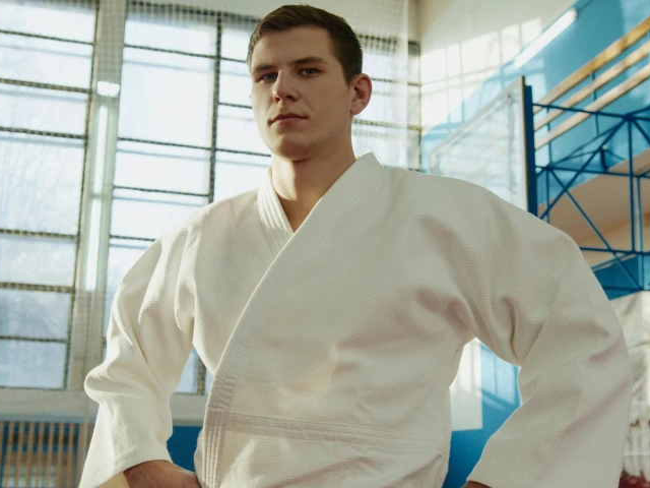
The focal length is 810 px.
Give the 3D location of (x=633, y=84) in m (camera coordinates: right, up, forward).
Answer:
(1.69, 0.87, 4.51)

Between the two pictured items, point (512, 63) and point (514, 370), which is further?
point (512, 63)

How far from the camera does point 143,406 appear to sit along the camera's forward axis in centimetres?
109

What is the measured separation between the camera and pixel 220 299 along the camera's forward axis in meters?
1.06

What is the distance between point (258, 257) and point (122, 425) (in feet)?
0.94

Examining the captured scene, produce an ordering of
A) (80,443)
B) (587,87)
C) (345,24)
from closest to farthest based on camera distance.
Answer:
1. (345,24)
2. (587,87)
3. (80,443)

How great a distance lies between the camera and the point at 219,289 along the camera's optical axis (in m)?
1.07

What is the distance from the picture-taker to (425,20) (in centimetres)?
853

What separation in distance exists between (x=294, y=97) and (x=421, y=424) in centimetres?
46

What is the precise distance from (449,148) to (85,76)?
3.42m

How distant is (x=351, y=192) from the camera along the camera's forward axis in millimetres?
1097

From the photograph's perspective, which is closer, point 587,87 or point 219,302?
point 219,302

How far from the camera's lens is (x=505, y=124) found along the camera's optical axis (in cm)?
514

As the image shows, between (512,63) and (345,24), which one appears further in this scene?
(512,63)

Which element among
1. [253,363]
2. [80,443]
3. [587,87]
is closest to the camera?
[253,363]

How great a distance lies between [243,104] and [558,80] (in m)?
3.09

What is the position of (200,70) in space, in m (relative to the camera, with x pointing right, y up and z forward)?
(-1.20, 1.67, 7.73)

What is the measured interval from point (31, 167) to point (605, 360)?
667cm

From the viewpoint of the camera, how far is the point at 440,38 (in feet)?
26.6

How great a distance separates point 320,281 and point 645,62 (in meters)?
4.41

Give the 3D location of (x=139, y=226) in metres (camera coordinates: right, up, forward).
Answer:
(-1.66, 0.16, 7.16)

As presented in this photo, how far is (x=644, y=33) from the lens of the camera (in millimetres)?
4569

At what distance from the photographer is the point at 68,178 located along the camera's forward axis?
701cm
